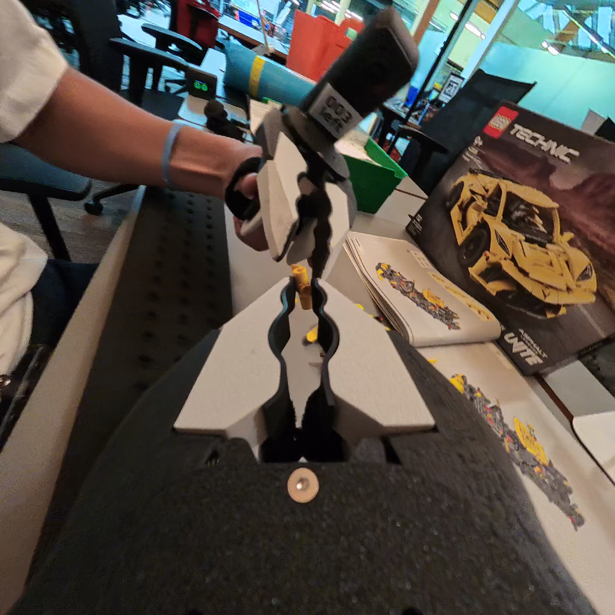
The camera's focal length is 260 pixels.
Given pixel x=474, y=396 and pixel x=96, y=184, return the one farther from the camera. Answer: pixel x=96, y=184
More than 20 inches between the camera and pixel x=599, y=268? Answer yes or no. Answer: no
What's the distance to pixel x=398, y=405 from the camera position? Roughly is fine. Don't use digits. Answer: three inches
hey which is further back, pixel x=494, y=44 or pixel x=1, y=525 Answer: pixel x=494, y=44
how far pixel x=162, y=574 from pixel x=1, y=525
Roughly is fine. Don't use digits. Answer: seven inches
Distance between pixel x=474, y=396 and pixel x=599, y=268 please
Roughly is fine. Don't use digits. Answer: nine inches
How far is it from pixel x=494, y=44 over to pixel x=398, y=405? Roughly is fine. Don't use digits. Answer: two hundred sixty-two inches
